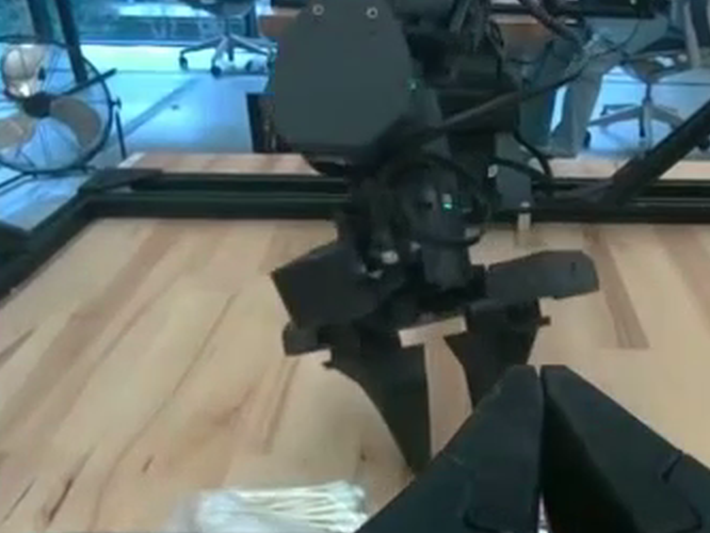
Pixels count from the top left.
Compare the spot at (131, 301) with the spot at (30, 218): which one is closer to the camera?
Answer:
spot at (131, 301)
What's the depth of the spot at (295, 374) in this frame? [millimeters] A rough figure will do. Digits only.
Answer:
477
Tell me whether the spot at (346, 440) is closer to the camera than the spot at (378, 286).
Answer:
No.
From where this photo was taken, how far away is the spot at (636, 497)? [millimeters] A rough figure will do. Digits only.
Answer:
60
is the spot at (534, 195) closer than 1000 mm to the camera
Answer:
Yes.
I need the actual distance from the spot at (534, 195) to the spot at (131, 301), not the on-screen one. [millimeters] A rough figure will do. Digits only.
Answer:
379
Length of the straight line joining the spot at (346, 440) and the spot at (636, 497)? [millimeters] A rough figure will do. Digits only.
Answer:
365
